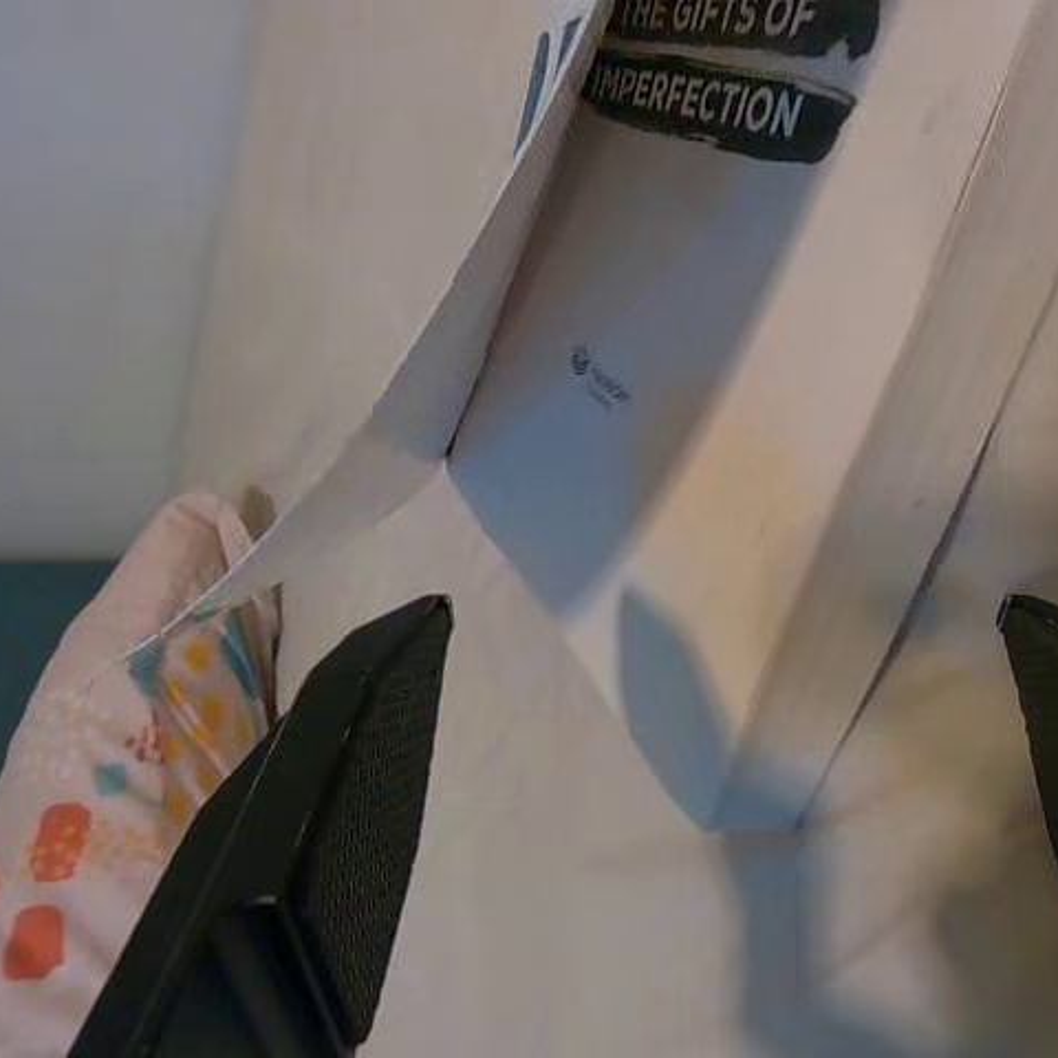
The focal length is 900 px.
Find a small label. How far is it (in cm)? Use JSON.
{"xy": [759, 115], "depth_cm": 11.9}
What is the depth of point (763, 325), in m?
0.116
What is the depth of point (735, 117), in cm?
12.4
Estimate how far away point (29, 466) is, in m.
0.836
